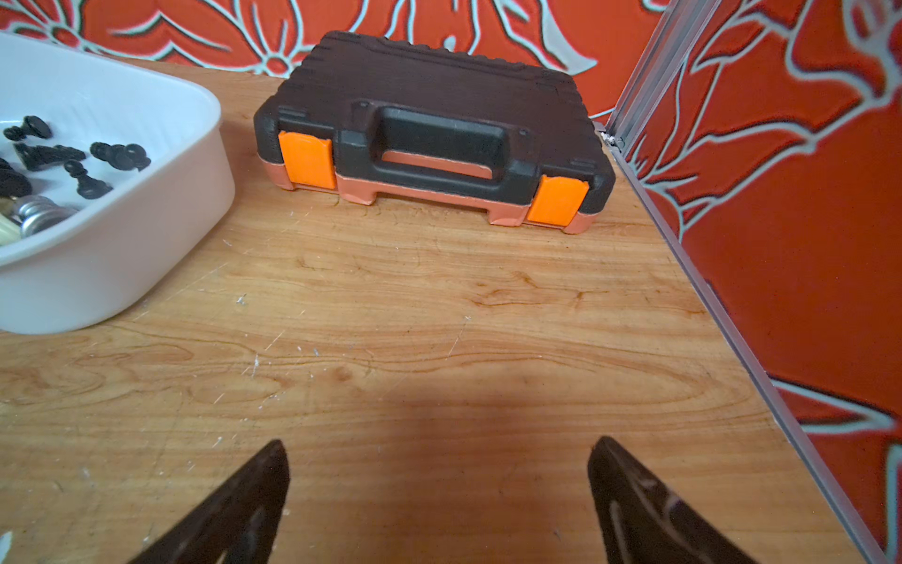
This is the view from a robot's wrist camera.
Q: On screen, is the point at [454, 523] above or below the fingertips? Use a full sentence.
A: In the image, the point at [454, 523] is below the fingertips.
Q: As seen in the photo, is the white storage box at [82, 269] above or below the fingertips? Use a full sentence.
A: In the photo, the white storage box at [82, 269] is above the fingertips.
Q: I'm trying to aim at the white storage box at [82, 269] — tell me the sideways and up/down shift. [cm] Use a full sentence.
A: Pointing the fingers straight at the white storage box at [82, 269] calls for a shift of 17 cm to the left and 2 cm up.
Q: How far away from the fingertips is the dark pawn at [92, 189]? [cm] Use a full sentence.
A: The gap from the gripper tips to the dark pawn at [92, 189] is around 30 cm.
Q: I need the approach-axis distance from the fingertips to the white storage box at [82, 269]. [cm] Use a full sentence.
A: The white storage box at [82, 269] lies ahead of the gripper tips, along the gripper axis, by 7 cm.
